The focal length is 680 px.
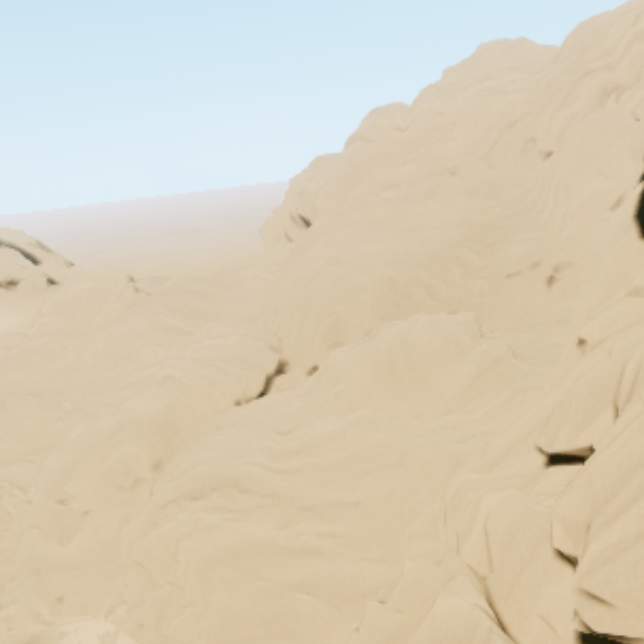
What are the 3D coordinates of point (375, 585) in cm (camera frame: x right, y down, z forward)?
(205, 1014, 2554)

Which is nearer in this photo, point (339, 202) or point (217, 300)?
point (339, 202)

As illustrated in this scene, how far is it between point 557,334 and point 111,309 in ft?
97.6

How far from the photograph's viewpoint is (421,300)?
120 feet

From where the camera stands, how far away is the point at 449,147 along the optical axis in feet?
136

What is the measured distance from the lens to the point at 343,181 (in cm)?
4444

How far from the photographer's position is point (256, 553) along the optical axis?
1064 inches

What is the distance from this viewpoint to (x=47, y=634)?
116 ft

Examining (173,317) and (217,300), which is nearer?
(173,317)

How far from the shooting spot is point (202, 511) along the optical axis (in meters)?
28.4

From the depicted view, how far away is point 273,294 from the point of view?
139 feet

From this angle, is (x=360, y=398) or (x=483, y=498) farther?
(x=360, y=398)

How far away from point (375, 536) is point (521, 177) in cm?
2329

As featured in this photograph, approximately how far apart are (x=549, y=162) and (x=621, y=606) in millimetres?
34708

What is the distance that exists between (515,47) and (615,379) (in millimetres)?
49492

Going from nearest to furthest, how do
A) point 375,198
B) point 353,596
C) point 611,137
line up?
point 353,596 < point 611,137 < point 375,198

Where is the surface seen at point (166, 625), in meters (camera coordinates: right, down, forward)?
(-6.92, 13.64, 29.78)

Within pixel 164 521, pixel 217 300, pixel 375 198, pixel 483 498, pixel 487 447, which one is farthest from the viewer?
pixel 217 300

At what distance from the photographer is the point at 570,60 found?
40.2m

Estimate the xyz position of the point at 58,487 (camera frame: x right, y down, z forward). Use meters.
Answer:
(-14.66, 9.31, 37.59)

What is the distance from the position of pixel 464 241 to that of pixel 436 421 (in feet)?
45.0

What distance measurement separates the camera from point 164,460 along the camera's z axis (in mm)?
35448

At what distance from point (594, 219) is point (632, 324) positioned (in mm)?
25213
